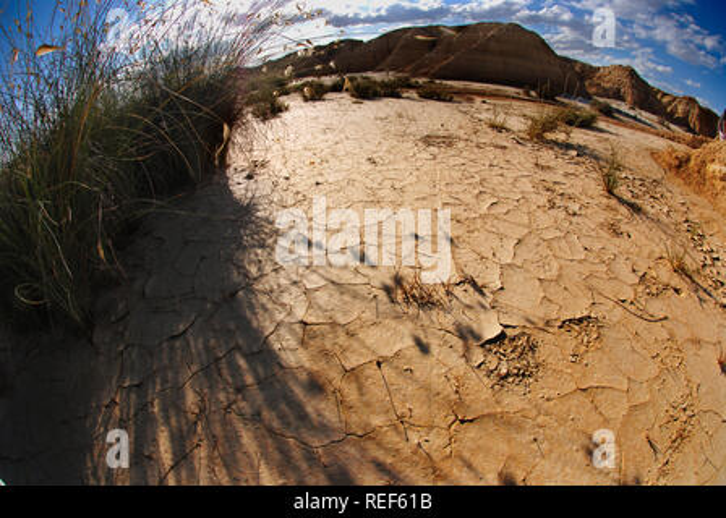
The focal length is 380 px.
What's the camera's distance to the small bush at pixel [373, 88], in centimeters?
Close to 446.6 centimeters.
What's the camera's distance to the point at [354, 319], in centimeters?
Close to 131.8 centimeters.
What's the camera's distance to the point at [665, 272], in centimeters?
Close to 155.3 centimeters.
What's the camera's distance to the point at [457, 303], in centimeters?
Close to 136.8 centimeters.
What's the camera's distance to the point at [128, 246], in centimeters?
Close to 153.9 centimeters.
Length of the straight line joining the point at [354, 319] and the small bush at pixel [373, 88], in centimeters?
roughly 385.9 centimeters
